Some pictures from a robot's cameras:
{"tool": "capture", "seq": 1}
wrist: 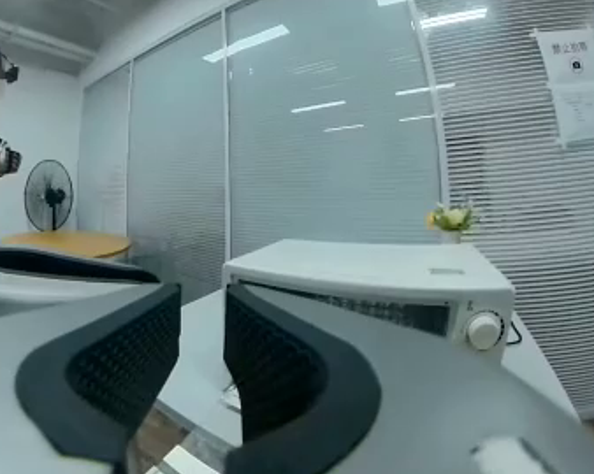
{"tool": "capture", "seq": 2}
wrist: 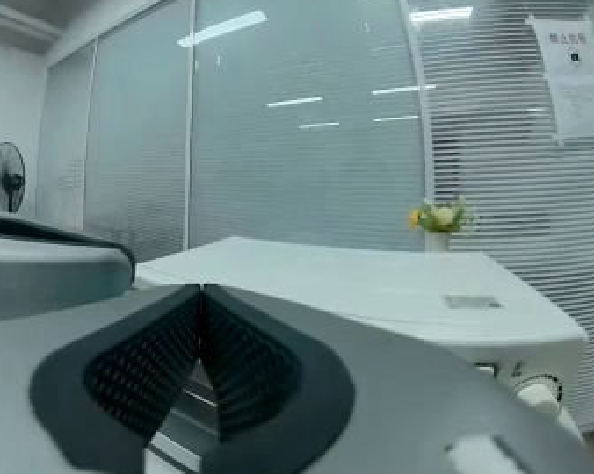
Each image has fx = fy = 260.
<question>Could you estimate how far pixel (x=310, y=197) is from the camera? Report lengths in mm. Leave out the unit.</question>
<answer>1140</answer>
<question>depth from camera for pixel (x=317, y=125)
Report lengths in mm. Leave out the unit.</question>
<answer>1072</answer>
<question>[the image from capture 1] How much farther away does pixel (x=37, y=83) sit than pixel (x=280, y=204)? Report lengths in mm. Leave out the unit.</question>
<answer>245</answer>
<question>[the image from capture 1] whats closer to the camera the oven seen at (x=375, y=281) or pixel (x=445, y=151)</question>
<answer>oven seen at (x=375, y=281)</answer>
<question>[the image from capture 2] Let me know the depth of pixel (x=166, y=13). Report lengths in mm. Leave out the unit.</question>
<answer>1150</answer>
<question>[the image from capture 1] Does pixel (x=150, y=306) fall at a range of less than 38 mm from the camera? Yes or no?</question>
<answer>No.</answer>
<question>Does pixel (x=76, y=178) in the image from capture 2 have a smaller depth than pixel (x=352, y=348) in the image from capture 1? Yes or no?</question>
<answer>No.</answer>
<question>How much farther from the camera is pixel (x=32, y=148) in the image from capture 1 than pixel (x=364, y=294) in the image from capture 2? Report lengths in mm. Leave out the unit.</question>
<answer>1536</answer>
